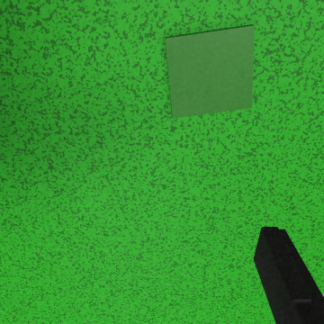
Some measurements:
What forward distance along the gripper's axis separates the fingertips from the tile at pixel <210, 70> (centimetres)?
20.7 centimetres
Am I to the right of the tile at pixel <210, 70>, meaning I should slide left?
no
